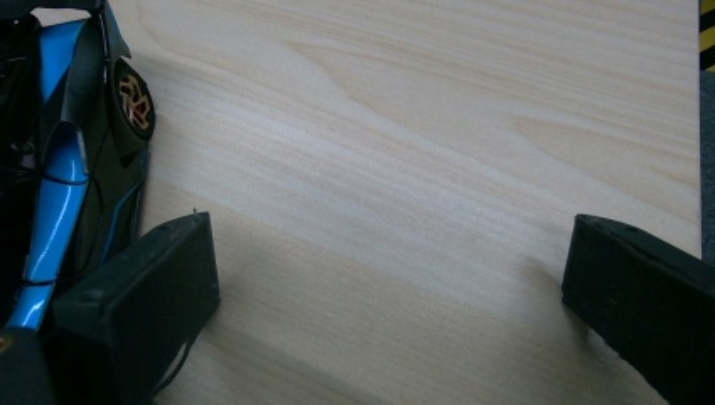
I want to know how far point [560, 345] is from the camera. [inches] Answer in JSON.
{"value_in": 3.6}
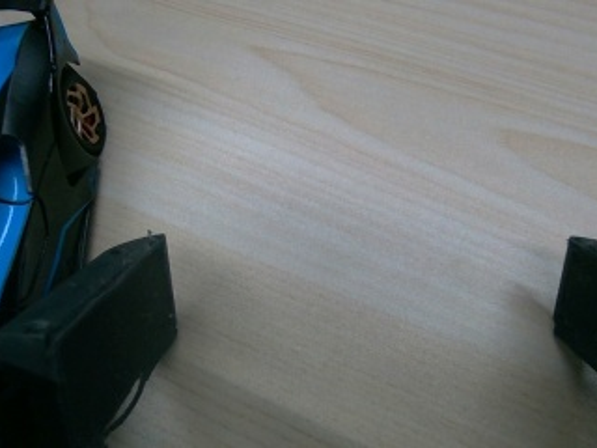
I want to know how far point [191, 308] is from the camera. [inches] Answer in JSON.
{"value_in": 4.0}
